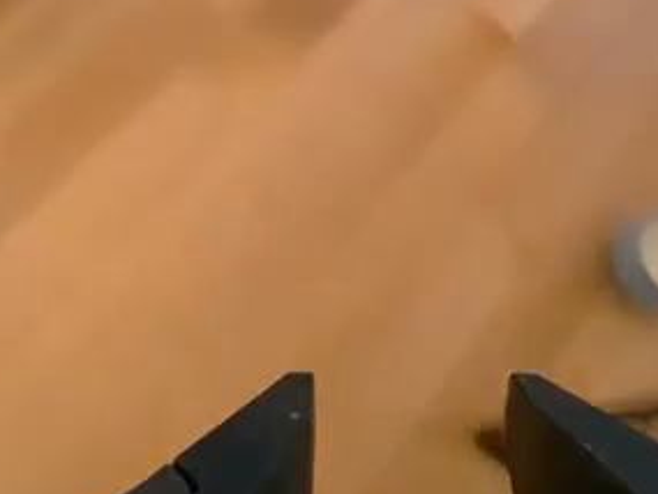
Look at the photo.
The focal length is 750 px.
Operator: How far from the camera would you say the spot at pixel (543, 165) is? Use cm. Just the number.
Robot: 48.0
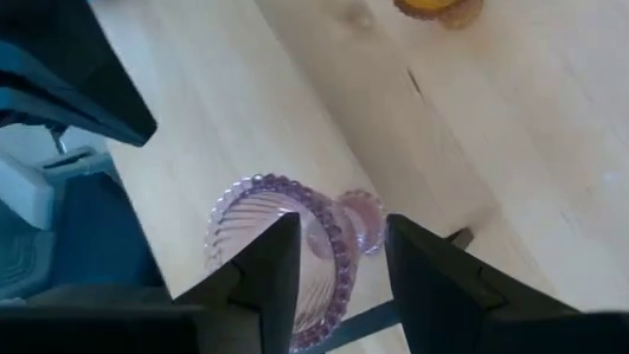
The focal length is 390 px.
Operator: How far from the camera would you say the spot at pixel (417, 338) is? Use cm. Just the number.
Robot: 8.5
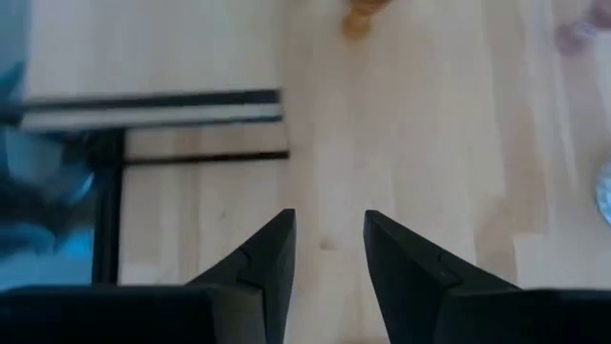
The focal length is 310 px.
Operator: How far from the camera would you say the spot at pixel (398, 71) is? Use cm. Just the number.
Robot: 40.0
